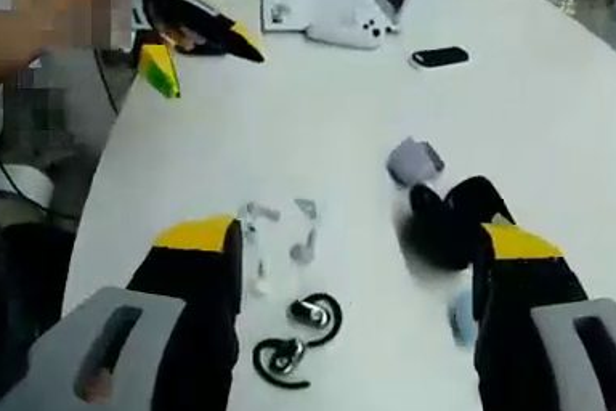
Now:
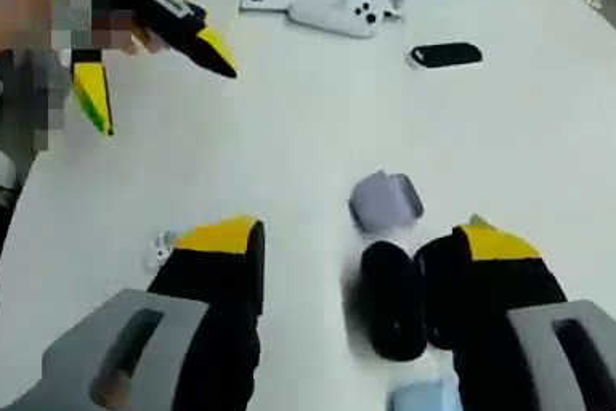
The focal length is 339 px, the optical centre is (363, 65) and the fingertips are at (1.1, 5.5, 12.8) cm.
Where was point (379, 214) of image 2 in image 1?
[413, 169]
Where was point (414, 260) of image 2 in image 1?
[445, 201]
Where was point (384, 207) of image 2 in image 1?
[416, 165]
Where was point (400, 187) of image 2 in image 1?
[425, 151]
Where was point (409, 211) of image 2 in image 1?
[434, 167]
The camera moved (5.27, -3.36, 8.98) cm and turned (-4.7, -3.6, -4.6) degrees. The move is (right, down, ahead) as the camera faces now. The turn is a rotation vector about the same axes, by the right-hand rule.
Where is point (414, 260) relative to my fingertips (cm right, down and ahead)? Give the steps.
Match in image 1: (445, 201)
Lens distortion: too large to triangulate
Depth by eye: about 23.0 cm
Right of the camera: about 4.0 cm
Down from the camera: about 15.1 cm
From the fingertips = (right, down, depth) - fingertips = (4.0, 15.1, 23.0) - (1.1, 5.5, 12.8) = (2.9, 9.6, 10.2) cm
Between the fingers? no
